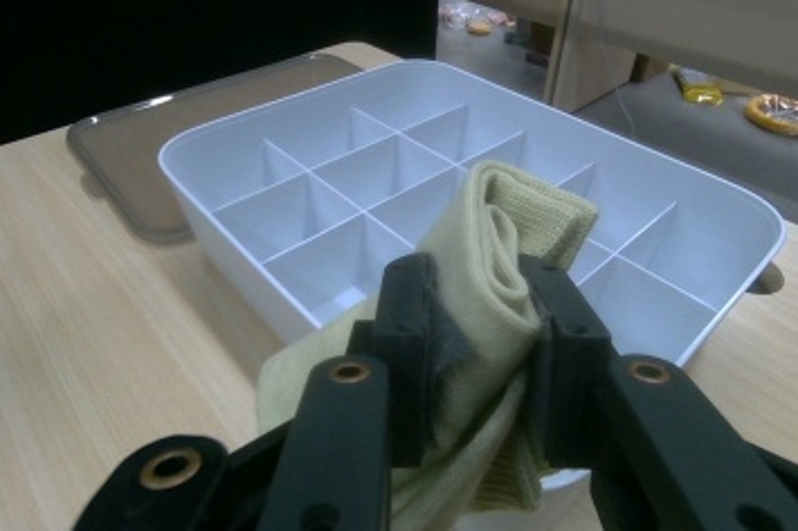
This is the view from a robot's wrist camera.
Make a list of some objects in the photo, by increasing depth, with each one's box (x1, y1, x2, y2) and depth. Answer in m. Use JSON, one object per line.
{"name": "white compartment box", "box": [160, 61, 785, 364], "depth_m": 0.333}
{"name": "brown tray", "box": [67, 54, 360, 243], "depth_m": 0.442}

